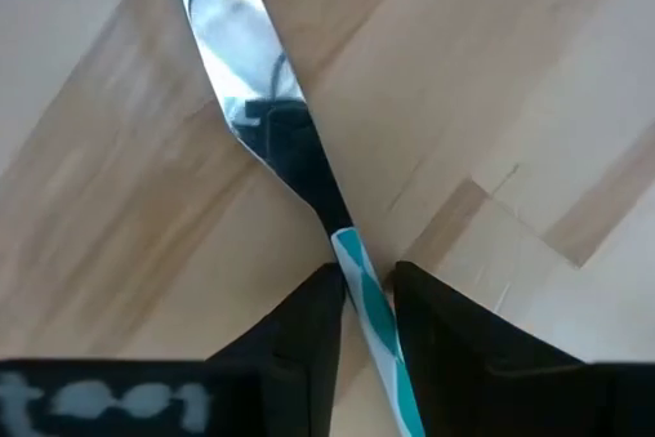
left/right + up/down from the tool axis to the knife at (257, 89)
A: left by 27 mm, up by 49 mm B: left by 27 mm, down by 49 mm C: right by 27 mm, down by 49 mm D: right by 27 mm, up by 49 mm
A
